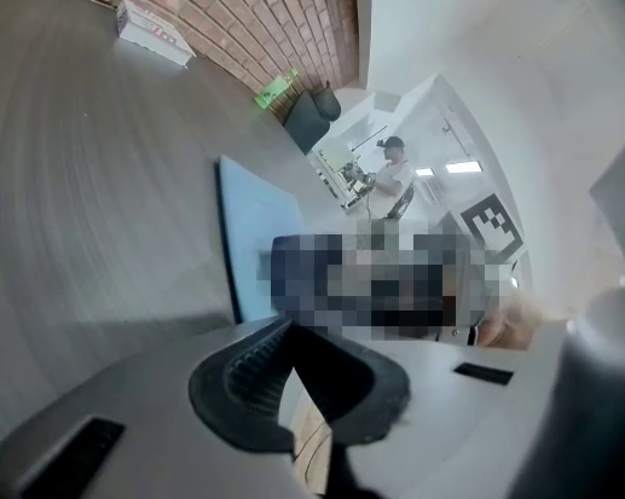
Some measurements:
Input: Determine the additional camera distance of the spot at (276, 207) over the spot at (132, 341). Use inches. Format: JSON
Output: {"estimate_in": 7.1}
Input: Need the closer of the spot at (287, 102) and the spot at (225, 291) to the camera. Format: JSON
Output: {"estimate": "spot at (225, 291)"}
Input: Check which of the spot at (300, 75) and the spot at (195, 250) is farther from the camera. Format: JSON
Output: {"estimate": "spot at (300, 75)"}
Input: Give the depth of the spot at (357, 134) relative to the camera. Use inches. Format: JSON
Output: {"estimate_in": 65.3}
Input: What's the length of the vector from the spot at (287, 102) to the spot at (225, 291)? Use inches. Format: JSON
Output: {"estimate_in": 49.1}
